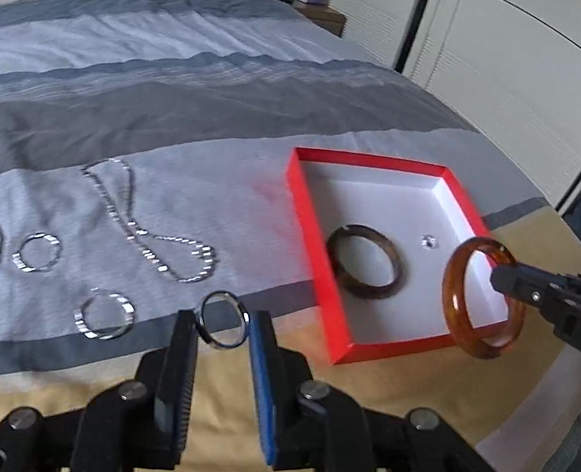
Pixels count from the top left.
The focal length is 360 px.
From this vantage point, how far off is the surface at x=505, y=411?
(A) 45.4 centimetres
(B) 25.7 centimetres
B
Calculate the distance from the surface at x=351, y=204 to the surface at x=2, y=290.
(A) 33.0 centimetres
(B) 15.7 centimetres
A
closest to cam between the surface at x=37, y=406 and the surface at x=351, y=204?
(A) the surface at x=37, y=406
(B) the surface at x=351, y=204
A
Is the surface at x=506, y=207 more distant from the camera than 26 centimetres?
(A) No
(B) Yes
B
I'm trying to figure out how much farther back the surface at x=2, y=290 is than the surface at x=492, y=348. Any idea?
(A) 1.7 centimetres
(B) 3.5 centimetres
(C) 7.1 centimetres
B
